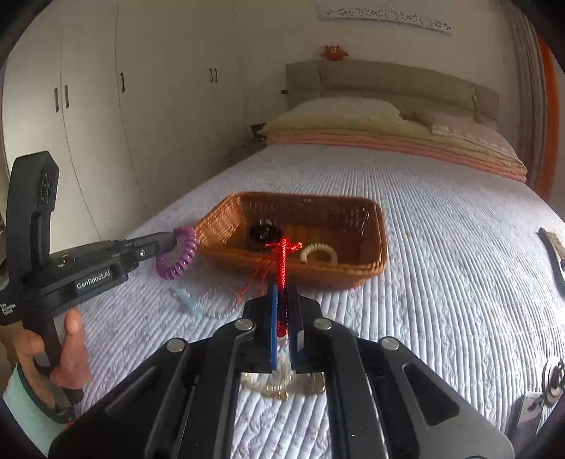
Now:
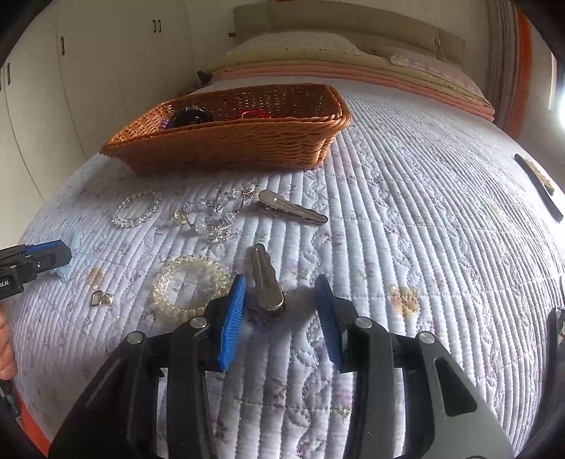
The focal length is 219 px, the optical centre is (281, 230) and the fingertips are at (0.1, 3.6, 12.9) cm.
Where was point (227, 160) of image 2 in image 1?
[293, 277]
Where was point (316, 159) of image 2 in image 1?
[358, 283]
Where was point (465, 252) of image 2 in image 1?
[451, 357]
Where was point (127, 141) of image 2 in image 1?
[211, 247]
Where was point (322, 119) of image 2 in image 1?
[366, 268]
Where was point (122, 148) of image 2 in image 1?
[208, 253]
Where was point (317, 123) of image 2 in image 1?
[362, 273]
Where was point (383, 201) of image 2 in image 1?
[400, 318]
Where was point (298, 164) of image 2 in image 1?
[345, 286]
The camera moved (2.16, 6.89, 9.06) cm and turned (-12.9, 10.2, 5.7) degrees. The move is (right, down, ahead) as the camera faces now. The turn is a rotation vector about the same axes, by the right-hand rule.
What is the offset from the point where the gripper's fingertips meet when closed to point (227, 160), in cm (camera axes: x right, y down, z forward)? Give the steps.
In image 1: (293, 277)
Lens distortion: too large to triangulate
Estimated depth ~ 20.6 cm
Right of the camera ~ -5.4 cm
Down from the camera ~ -7.0 cm
Offset = (right, down, depth) - fingertips = (-5.4, -7.0, 20.6) - (0.1, 3.6, 12.9) = (-5.5, -10.6, 7.7) cm
Would closing now pinch that exact spot? no
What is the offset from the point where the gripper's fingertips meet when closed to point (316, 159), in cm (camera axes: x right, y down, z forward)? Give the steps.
In image 1: (358, 283)
Lens distortion: too large to triangulate
Estimated depth ~ 20.4 cm
Right of the camera ~ 3.4 cm
Down from the camera ~ -6.9 cm
Offset = (right, down, depth) - fingertips = (3.4, -6.9, 20.4) - (0.1, 3.6, 12.9) = (3.3, -10.5, 7.5) cm
Would closing now pinch that exact spot? no
